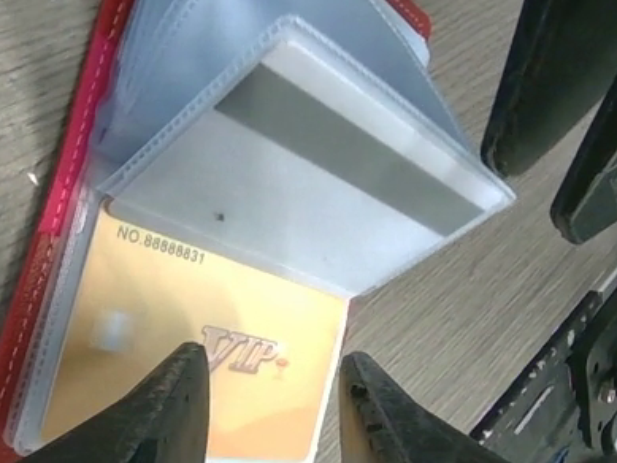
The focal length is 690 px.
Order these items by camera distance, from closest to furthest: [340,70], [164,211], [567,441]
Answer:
[340,70], [164,211], [567,441]

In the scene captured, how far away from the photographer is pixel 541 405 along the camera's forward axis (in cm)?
33.8

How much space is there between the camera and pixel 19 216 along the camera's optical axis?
0.137 meters

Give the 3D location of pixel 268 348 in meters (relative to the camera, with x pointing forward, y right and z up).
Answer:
(0.180, -0.011, -0.031)

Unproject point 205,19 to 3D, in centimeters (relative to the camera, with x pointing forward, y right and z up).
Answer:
(13.9, -2.1, 4.2)

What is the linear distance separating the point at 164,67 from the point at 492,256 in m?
0.181

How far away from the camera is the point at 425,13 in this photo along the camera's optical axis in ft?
0.757

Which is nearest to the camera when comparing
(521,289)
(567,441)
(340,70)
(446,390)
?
(340,70)

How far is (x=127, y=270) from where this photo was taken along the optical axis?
0.483 ft

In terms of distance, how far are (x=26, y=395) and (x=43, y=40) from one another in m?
0.072

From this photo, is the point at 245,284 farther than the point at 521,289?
No

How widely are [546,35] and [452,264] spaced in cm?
12.4

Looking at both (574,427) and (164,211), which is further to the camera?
(574,427)

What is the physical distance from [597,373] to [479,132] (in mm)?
171

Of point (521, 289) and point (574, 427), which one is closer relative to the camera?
point (521, 289)

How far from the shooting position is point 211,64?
0.141m

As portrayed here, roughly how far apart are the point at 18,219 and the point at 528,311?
0.241 m

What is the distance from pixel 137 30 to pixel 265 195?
1.71 inches

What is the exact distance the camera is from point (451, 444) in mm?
89

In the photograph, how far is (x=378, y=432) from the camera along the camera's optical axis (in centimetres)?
9.4

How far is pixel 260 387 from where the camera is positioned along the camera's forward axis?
179mm

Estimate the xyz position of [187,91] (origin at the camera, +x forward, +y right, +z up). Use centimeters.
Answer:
(14.3, -2.5, 2.9)

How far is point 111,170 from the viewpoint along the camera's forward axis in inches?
5.62
